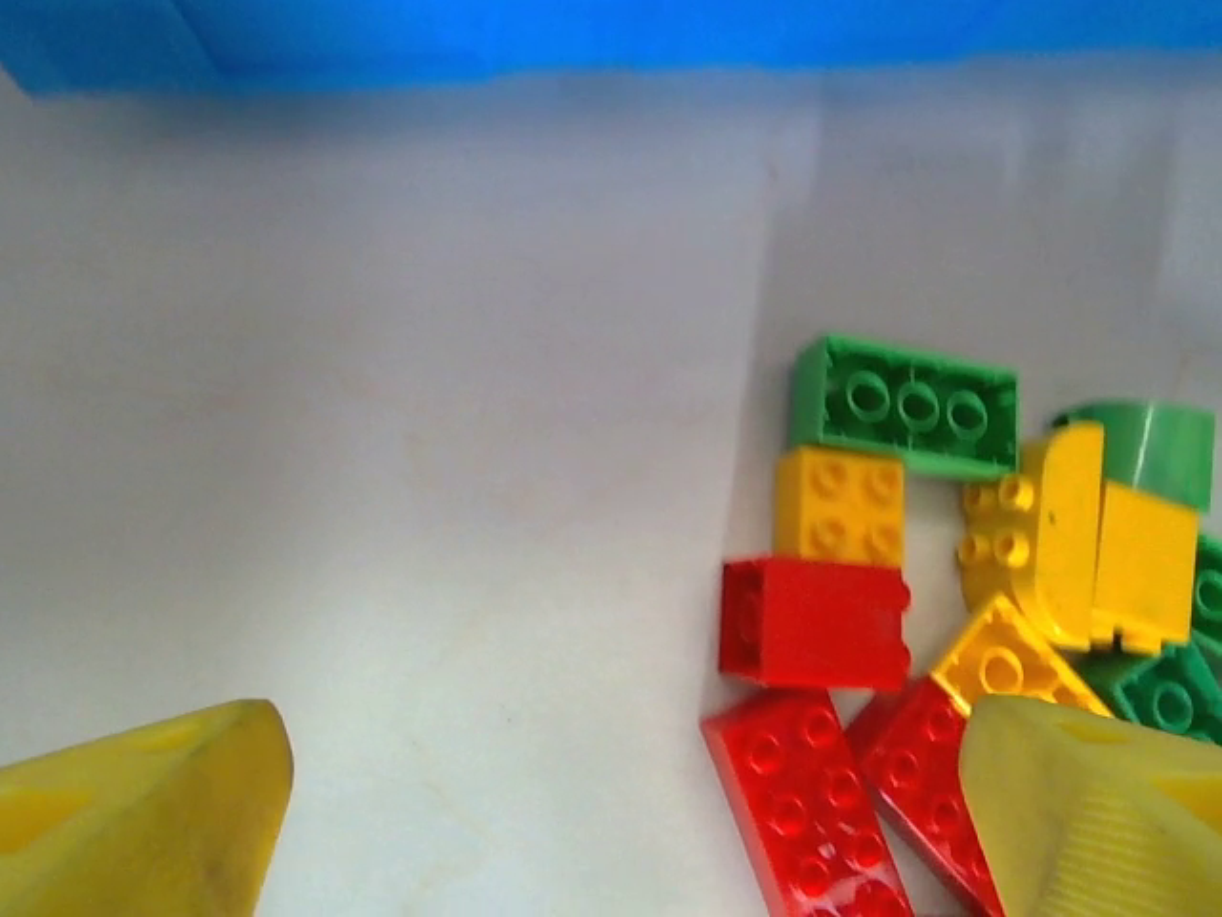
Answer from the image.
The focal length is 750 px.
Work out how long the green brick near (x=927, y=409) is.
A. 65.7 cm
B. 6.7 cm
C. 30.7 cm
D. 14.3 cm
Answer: B
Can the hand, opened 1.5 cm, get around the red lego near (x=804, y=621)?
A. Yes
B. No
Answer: B
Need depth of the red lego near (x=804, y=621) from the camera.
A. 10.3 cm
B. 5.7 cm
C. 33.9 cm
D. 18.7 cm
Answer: D
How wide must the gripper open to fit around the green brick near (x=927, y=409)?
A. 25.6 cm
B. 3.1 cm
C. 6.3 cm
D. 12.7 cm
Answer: B
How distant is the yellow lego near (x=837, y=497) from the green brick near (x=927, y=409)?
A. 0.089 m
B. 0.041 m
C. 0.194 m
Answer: B
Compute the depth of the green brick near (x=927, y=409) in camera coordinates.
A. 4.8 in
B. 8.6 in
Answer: B
